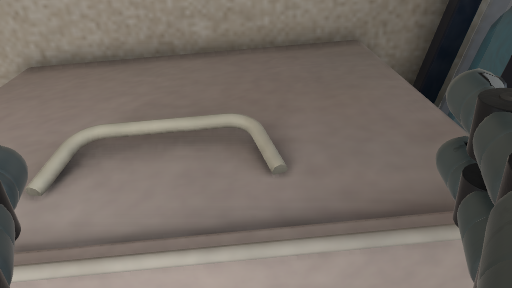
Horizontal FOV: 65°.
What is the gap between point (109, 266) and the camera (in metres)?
0.236

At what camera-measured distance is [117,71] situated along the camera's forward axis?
613 millimetres

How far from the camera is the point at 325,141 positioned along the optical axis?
14.69 inches

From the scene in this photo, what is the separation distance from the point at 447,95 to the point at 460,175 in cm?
2.5

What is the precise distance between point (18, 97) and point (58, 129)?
15.2 cm

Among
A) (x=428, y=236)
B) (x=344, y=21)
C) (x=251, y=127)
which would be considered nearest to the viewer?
(x=428, y=236)

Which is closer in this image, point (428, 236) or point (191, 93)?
point (428, 236)

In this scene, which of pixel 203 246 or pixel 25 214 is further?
pixel 25 214

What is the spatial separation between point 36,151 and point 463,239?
0.399 metres

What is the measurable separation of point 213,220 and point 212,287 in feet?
0.156

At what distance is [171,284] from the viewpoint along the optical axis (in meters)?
0.248

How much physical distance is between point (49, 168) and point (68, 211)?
5.4 cm

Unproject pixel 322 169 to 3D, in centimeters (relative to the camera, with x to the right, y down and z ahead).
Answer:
(5.5, 2.1, 33.1)

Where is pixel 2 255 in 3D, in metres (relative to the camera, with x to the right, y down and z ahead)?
(-0.055, 0.024, 0.087)

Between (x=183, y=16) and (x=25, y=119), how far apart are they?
29.6 centimetres

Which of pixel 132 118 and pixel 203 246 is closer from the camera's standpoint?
pixel 203 246

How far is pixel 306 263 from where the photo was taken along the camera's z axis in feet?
0.810

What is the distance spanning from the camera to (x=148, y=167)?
354 millimetres

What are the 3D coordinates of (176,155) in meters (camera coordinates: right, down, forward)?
(-0.073, 0.011, 0.369)

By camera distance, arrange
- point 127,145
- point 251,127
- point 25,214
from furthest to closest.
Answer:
point 127,145
point 251,127
point 25,214

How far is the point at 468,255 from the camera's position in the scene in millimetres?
96

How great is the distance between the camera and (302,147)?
36.6 centimetres

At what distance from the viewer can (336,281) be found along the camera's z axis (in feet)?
0.840
